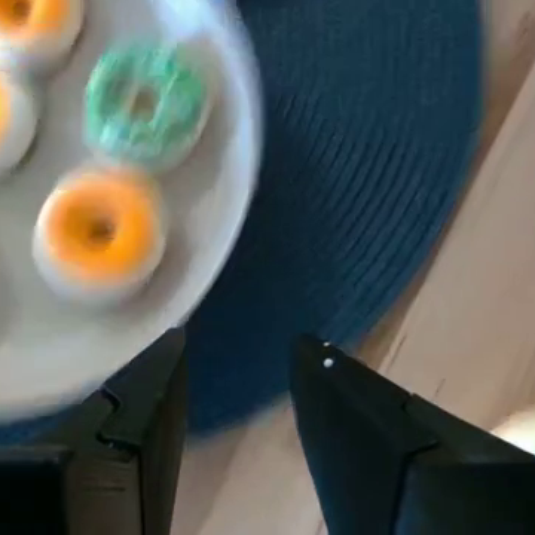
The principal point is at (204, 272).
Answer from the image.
Prompt: Estimate the green-iced donut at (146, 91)'s position minus the fingertip point, component-wise along the camera axes x forward, y left, z up, in centimeters.
Response: (7.3, 3.2, 8.8)

